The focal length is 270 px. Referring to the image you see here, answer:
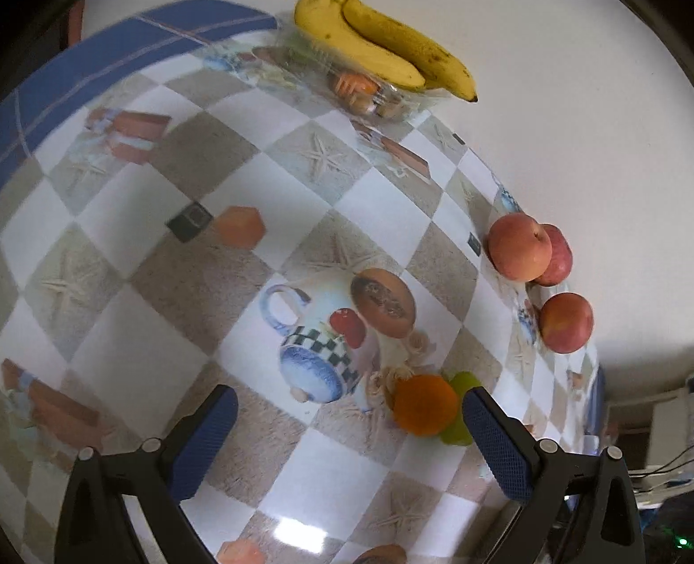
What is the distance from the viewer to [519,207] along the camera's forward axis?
1.096 feet

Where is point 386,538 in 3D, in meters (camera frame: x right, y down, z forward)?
(0.028, 0.179, 0.128)

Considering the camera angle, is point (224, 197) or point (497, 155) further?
point (497, 155)

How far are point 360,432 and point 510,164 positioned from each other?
14.49 inches

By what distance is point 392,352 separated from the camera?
17.3cm

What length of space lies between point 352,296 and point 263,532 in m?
0.159

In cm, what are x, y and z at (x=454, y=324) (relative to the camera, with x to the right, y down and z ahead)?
(8.4, 3.2, 19.9)

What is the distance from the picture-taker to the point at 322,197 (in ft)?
0.598

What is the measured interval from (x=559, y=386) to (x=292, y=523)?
14.07 inches

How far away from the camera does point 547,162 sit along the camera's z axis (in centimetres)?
26.6

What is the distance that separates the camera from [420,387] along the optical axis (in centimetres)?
14.6

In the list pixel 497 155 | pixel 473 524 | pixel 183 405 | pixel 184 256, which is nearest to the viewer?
pixel 183 405

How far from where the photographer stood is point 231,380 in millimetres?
127

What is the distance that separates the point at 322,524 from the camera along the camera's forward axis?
0.383 ft

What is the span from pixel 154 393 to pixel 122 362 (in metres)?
0.024

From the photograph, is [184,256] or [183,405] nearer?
[183,405]

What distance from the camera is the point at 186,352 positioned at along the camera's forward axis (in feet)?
0.396

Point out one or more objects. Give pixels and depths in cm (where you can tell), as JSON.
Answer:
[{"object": "patterned tablecloth", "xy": [135, 279], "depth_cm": 11.7}, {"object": "green fruit", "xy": [460, 412]}, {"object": "clear plastic box", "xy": [366, 92]}]
